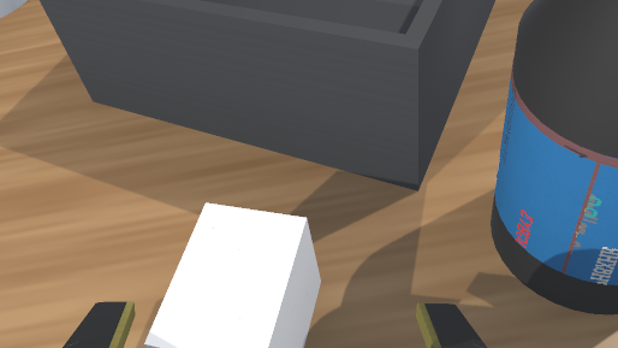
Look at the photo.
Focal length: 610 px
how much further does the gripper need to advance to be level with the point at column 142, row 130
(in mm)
89
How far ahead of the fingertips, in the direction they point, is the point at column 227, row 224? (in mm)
12
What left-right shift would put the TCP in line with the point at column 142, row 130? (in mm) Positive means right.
-50
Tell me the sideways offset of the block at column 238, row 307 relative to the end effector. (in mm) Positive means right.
-8
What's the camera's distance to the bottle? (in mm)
112
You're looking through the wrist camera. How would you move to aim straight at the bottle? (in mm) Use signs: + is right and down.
58, -55
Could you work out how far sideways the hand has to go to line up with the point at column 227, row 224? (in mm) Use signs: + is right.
-12
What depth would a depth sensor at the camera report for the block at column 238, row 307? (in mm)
136
